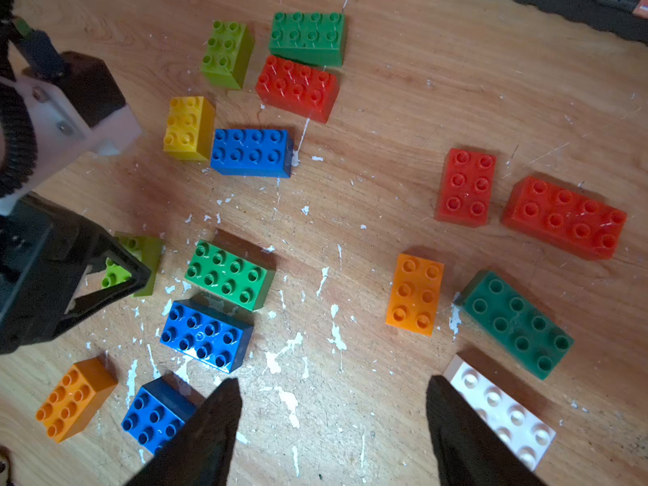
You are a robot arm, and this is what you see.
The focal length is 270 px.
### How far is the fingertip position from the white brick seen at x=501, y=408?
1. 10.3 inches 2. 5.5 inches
2. 5.5 inches

